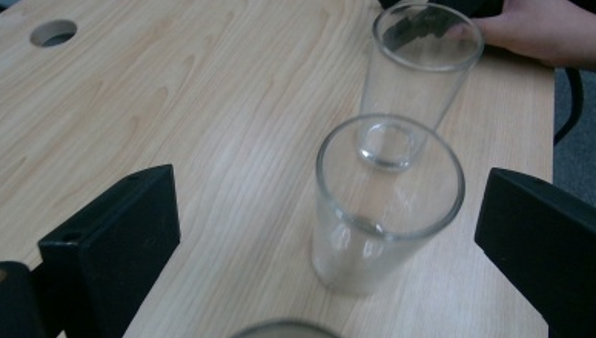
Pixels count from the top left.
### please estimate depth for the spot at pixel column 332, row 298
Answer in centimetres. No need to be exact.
22 centimetres

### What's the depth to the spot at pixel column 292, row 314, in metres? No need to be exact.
0.21 metres

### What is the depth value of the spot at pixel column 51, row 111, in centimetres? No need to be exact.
31 centimetres

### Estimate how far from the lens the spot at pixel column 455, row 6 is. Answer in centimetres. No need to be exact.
29 centimetres

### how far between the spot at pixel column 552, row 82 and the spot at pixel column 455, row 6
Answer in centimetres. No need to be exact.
13 centimetres

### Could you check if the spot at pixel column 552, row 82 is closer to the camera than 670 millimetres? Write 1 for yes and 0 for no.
1

